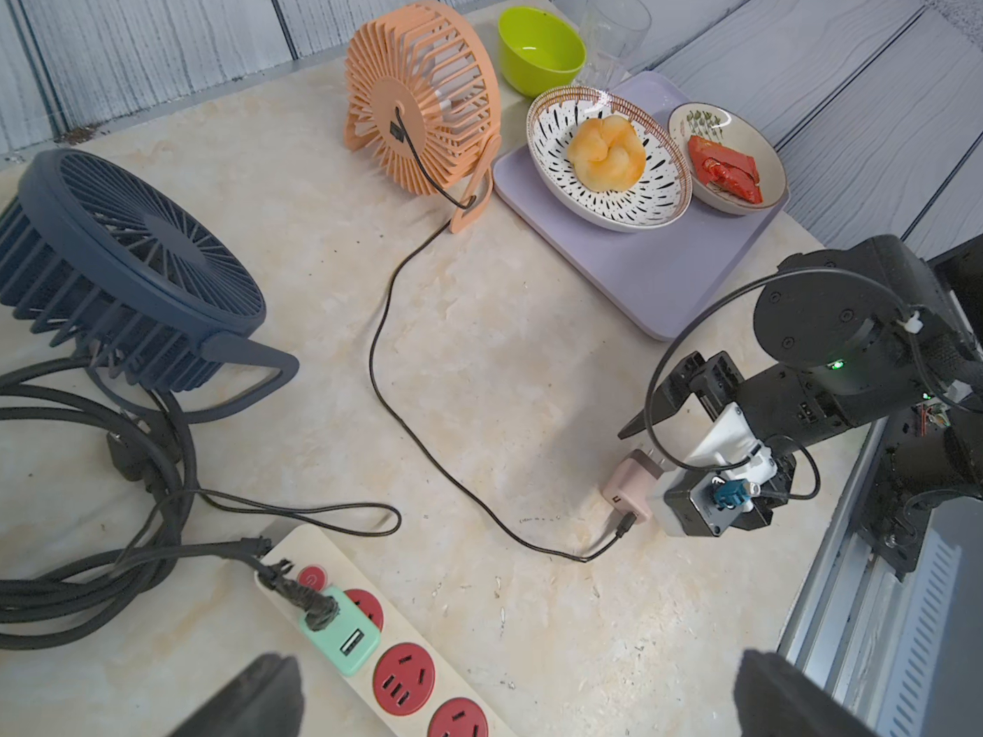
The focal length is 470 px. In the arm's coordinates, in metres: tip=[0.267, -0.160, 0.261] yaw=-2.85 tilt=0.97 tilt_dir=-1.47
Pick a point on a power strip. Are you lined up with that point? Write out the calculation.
Power strip: at (407, 682)
Spot straight below the gripper: (407, 661)
Error right in the image ≈ 0.001 m
Error up in the image ≈ -0.012 m
Image right, in the arm's axes = (cos(yaw), sin(yaw)) = (cos(-2.85), sin(-2.85)) = (-0.958, -0.287)
Image up, in the arm's axes = (-sin(yaw), cos(yaw)) = (0.287, -0.958)
Move = error right × image right + error up × image up = 0.001 × (-0.958, -0.287) + (-0.012) × (0.287, -0.958) = (-0.004, 0.011) m
Goal = tip + move = (0.267, -0.160) + (-0.004, 0.011) = (0.263, -0.149) m
Distance to move = √((-0.004)² + 0.011²) = 0.012 m
Lined up (within 0.02 m)? 0.012 < 0.02, so yes
